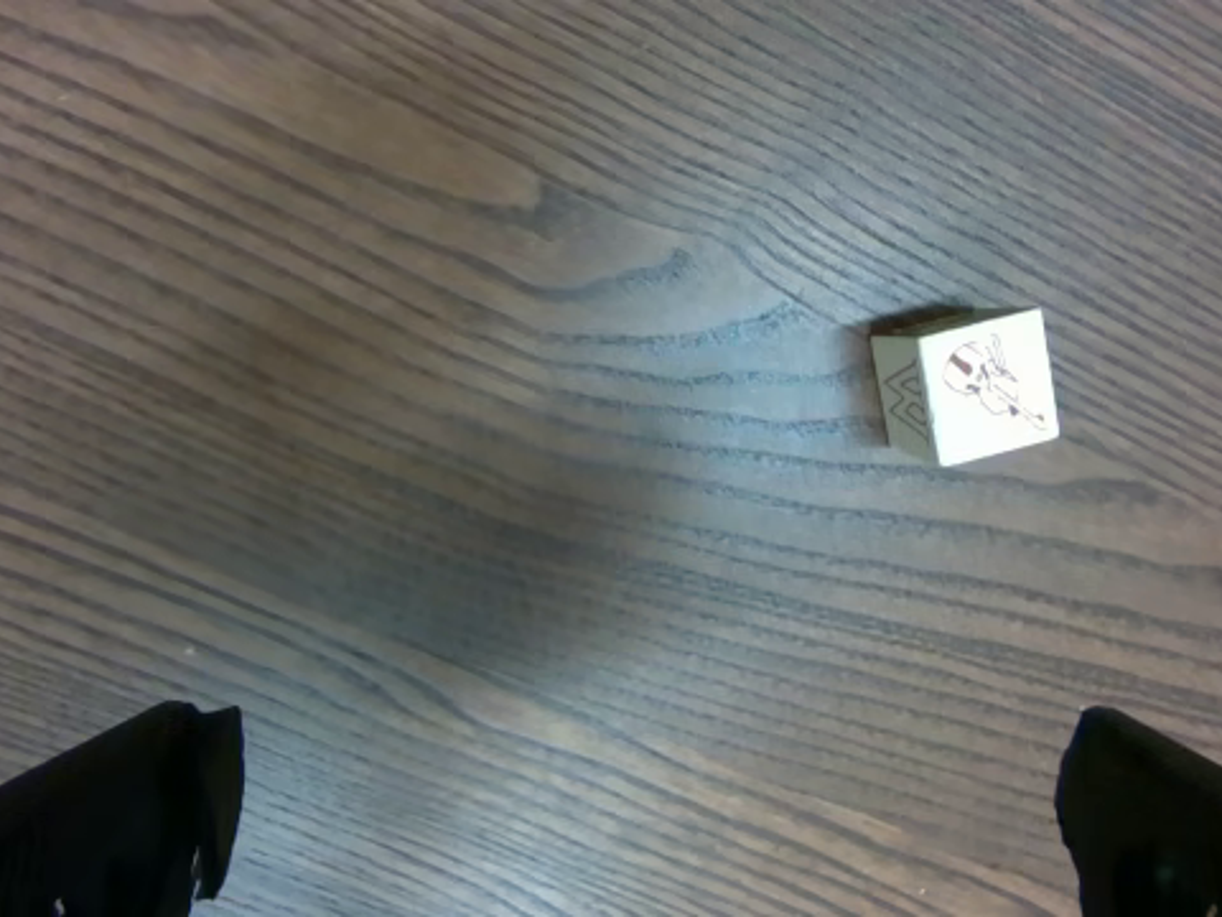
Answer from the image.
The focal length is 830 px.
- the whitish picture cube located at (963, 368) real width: 0.04 m
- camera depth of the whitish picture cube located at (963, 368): 0.19 m
